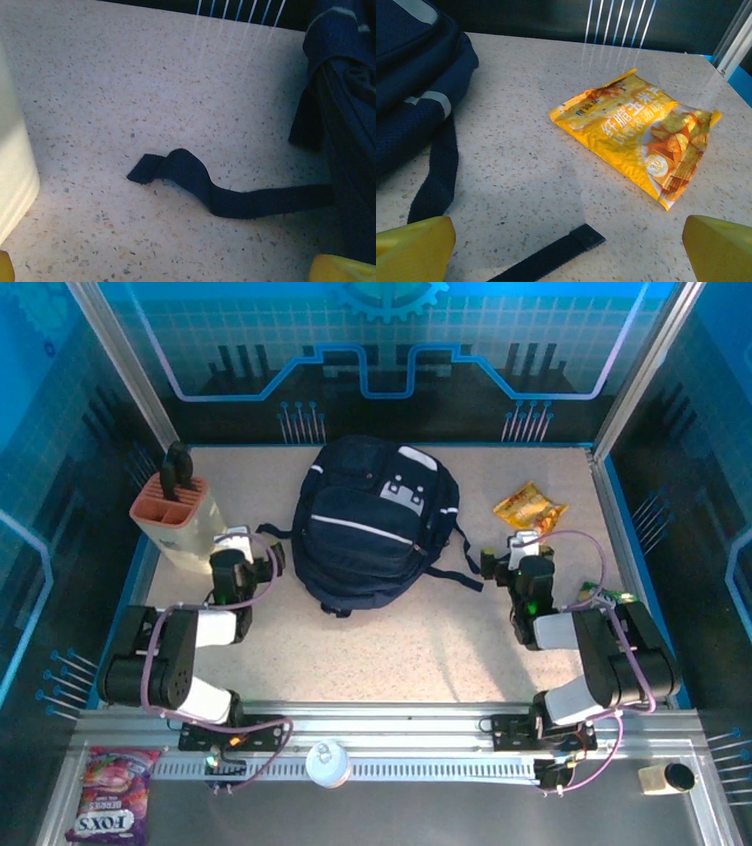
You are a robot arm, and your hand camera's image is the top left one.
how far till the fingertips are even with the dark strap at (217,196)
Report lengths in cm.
Still 10.8cm.
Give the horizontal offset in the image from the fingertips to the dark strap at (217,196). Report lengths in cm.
About 4.0cm right.
